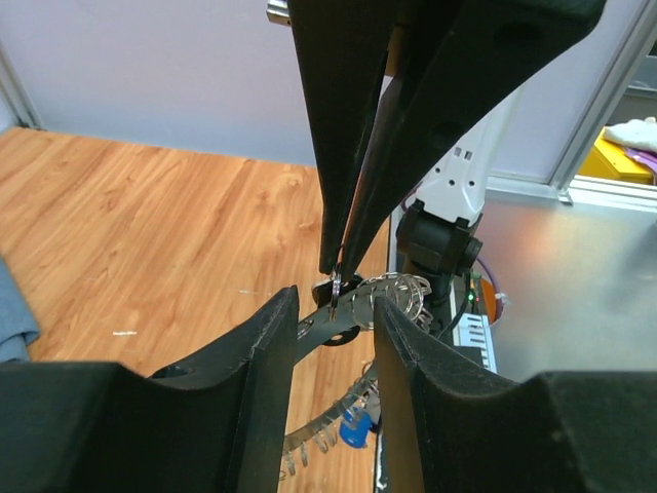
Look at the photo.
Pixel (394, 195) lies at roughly 4.8 in from the camera.
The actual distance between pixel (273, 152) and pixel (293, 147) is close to 1.6 in.
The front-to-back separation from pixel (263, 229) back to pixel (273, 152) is 7.0 in.
